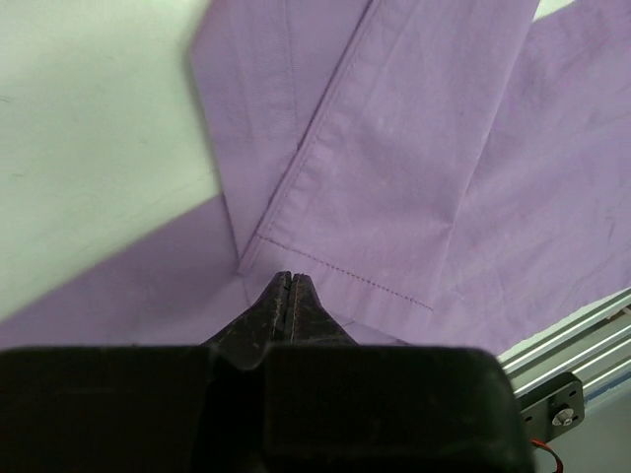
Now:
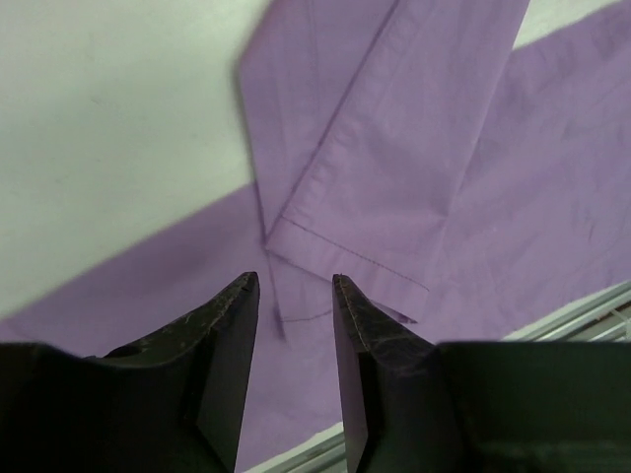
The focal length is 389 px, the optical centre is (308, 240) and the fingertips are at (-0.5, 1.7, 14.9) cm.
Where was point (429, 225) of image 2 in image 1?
[431, 234]
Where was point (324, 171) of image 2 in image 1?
[306, 178]
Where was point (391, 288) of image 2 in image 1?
[390, 310]
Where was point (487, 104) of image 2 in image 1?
[501, 91]
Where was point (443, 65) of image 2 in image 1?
[448, 44]
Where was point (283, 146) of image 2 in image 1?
[254, 149]
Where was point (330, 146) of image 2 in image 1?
[312, 148]
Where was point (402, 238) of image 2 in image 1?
[401, 252]
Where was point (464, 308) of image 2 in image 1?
[469, 322]
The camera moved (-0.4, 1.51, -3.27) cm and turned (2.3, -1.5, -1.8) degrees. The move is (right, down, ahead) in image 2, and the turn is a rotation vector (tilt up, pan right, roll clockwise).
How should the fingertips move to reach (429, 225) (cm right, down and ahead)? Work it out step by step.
In image 1: (431, 234)
Lens distortion: small
Without the rotation = (431, 234) rotated by (-2.3, 1.5, 1.8) degrees = (442, 254)
Disparity in y = 254 - 225 = 29 px
Pixels from centre = 254 - 240 = 14 px
Depth = (focal length · move down - pixels from centre · move ahead) / disparity = (389 · 1.51 - 14 · (-3.27)) / 29 = (587.39 - (-45.78)) / 29 = 633.17 / 29 = 21.8 cm
Right of the camera = (x - centre x) · depth / focal length = (429 - 308) · 21.8 / 389 = 6.8 cm
Down from the camera = (y - centre y) · depth / focal length = (225 - 240) · 21.8 / 389 = -0.8 cm
From the fingertips = (right, down, depth) - fingertips = (6.8, -0.8, 21.8) - (-0.5, 1.7, 14.9) = (7.3, -2.5, 6.9) cm
Between the fingers? no
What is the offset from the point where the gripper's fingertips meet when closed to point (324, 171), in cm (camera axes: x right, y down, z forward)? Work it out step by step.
In image 1: (306, 178)
Lens distortion: small
Without the rotation = (306, 178) rotated by (-2.3, 1.5, 1.8) degrees = (318, 194)
Disparity in y = 194 - 171 = 23 px
Pixels from centre = 194 - 240 = -46 px
Depth = (focal length · move down - pixels from centre · move ahead) / disparity = (389 · 1.51 - (-46) · (-3.27)) / 23 = (587.39 - 150.42) / 23 = 436.97 / 23 = 19.0 cm
Right of the camera = (x - centre x) · depth / focal length = (324 - 308) · 19.0 / 389 = 0.8 cm
Down from the camera = (y - centre y) · depth / focal length = (171 - 240) · 19.0 / 389 = -3.4 cm
From the fingertips = (right, down, depth) - fingertips = (0.8, -3.4, 19.0) - (-0.5, 1.7, 14.9) = (1.3, -5.1, 4.1) cm
Between the fingers? no
